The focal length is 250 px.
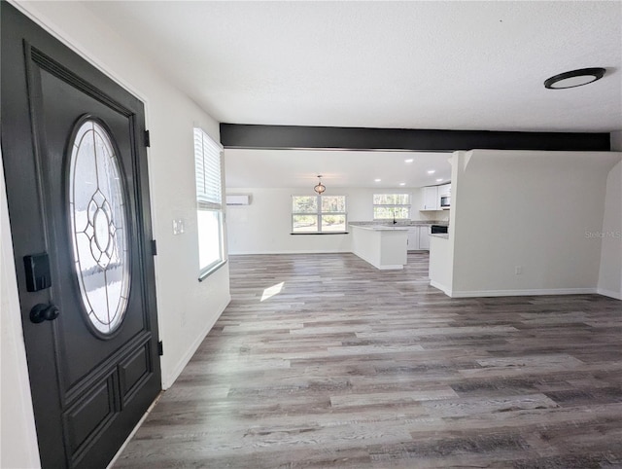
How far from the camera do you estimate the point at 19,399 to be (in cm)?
88

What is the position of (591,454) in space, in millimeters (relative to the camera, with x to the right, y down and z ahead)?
(1578, 1239, 1382)

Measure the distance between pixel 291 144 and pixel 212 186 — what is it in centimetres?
116

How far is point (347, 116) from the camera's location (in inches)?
115

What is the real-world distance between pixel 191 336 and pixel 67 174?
1.81m

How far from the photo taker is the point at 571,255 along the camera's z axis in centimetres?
398

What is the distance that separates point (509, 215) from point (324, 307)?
10.6ft

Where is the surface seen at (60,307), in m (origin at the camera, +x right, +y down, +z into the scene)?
(-1.08, 0.32, 1.06)

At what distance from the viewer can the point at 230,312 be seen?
340cm

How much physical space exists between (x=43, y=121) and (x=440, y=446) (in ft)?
8.37

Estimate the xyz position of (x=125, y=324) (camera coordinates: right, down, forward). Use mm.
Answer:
(-1133, 550, 1503)

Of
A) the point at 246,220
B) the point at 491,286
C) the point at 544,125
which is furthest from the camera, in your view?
the point at 246,220

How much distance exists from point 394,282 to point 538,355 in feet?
8.37

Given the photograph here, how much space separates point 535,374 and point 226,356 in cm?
273

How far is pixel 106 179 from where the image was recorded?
138cm

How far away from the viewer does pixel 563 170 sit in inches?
149

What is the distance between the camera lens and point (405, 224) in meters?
8.66

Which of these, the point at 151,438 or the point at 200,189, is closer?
the point at 151,438

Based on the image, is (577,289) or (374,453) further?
(577,289)

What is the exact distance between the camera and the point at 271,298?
4008mm

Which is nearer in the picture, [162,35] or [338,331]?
[162,35]

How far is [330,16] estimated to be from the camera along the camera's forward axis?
1342mm

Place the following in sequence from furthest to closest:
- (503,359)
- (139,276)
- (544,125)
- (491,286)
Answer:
1. (491,286)
2. (544,125)
3. (503,359)
4. (139,276)
